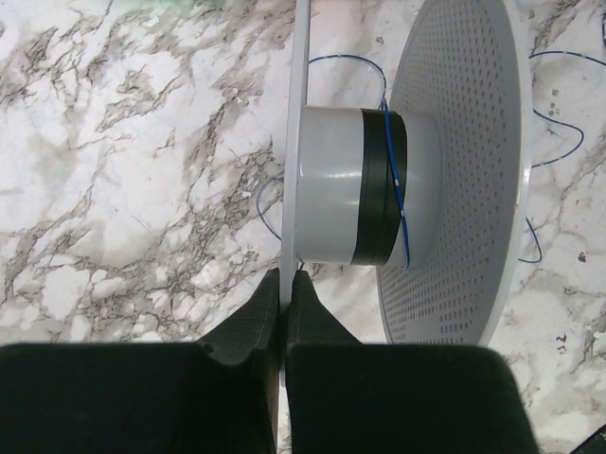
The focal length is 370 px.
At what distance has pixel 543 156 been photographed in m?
0.340

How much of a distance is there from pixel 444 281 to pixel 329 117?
8.4 cm

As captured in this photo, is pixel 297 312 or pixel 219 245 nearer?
pixel 297 312

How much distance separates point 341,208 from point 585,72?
1.067 feet

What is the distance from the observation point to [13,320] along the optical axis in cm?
36.1

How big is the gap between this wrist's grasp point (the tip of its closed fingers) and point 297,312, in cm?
5.2

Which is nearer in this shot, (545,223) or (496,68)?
(496,68)

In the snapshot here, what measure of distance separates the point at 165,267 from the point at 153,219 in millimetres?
46

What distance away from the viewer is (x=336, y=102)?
1.117 ft

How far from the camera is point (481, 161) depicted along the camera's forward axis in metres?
0.123

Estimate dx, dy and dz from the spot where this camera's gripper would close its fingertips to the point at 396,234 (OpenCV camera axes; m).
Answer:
(0.047, -0.018, 0.015)

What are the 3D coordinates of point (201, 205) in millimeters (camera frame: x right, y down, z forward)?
(-99, -24, 349)

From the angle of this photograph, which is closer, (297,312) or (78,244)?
(297,312)

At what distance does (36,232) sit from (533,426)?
519 mm

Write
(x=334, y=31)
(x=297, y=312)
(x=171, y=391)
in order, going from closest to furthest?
(x=171, y=391), (x=297, y=312), (x=334, y=31)

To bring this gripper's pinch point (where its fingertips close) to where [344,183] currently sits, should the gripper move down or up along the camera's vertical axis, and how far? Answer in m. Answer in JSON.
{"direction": "up", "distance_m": 0.039}

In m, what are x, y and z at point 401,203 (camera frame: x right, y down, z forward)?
(0.040, -0.012, 0.157)

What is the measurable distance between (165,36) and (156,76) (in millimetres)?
37

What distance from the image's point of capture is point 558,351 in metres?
0.353

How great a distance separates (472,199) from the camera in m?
0.127

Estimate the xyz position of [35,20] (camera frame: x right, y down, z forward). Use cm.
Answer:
(-25.1, -19.6, 34.0)

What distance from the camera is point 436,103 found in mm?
164

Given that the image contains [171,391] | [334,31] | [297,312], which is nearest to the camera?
[171,391]

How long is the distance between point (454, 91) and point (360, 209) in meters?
0.060

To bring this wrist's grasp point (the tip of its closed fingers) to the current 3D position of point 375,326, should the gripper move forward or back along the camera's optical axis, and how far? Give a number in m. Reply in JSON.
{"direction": "forward", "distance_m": 0.205}

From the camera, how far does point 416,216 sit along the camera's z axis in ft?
0.521

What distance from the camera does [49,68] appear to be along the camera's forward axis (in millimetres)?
343
